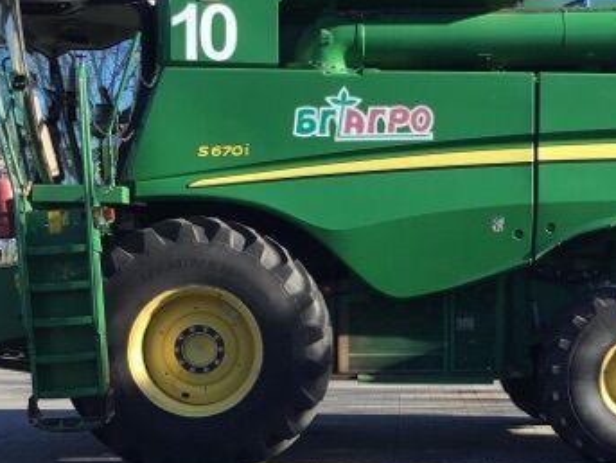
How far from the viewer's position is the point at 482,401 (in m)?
13.0

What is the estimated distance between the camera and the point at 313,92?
8.20 metres

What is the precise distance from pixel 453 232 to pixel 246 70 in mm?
1812

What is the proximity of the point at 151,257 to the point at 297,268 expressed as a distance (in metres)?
0.98

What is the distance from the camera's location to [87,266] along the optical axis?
315 inches

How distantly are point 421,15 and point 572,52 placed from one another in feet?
3.72

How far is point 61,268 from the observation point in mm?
8020

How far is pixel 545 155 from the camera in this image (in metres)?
8.13

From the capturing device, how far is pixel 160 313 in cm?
825

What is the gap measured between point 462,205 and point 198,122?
6.27 ft

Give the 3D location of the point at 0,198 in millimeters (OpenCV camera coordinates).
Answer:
(-2082, -212, 8344)

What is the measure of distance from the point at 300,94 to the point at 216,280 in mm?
1420

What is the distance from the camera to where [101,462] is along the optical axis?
917cm

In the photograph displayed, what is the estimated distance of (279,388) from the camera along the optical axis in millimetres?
8002

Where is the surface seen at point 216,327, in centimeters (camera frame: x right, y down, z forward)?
(-64, 68, 827)

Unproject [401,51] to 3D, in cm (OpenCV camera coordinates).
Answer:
(68, -129, 844)

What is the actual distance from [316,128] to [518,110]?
1416 mm

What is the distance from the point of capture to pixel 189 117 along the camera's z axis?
8.25m
